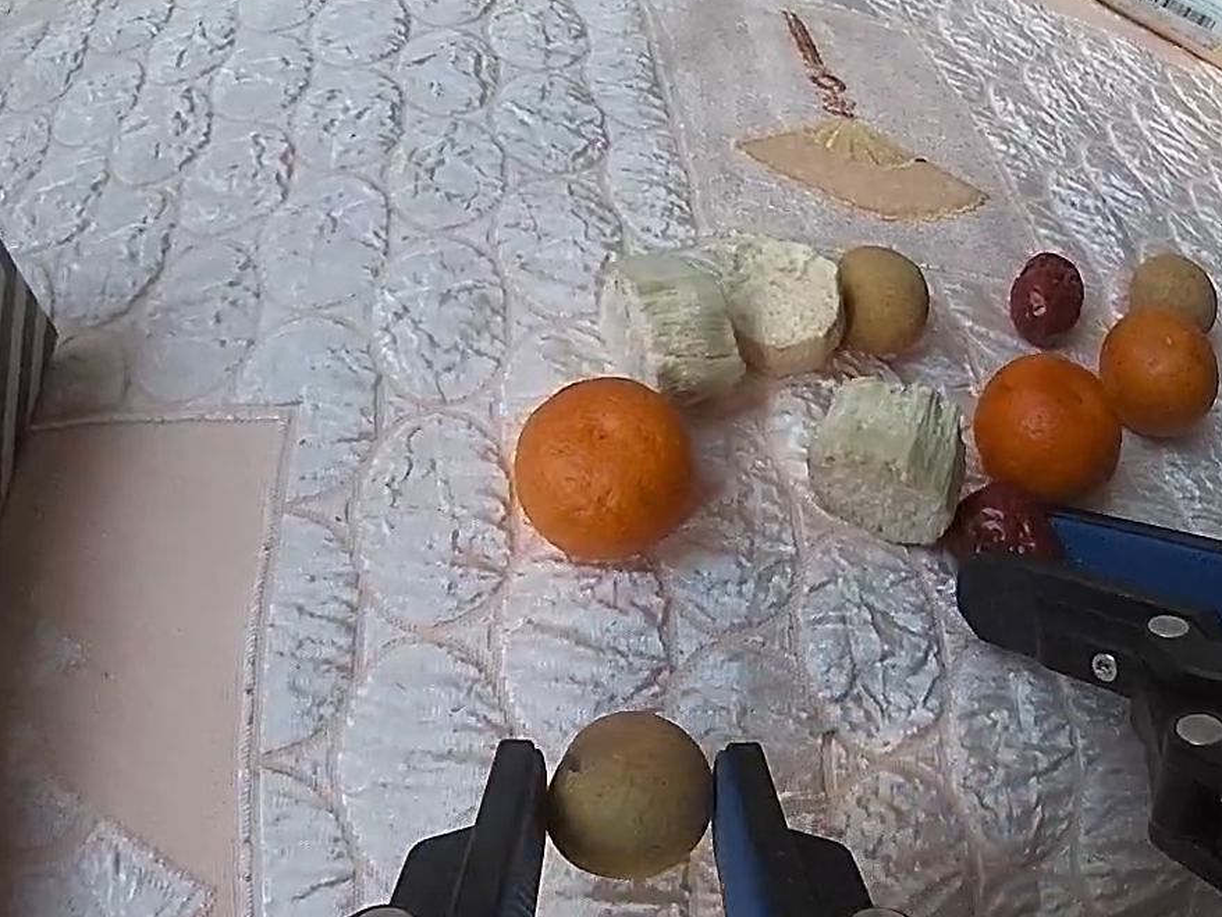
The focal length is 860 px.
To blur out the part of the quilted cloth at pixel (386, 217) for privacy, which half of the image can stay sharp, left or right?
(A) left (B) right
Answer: (B)
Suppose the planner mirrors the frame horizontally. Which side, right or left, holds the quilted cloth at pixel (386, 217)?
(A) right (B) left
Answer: (A)
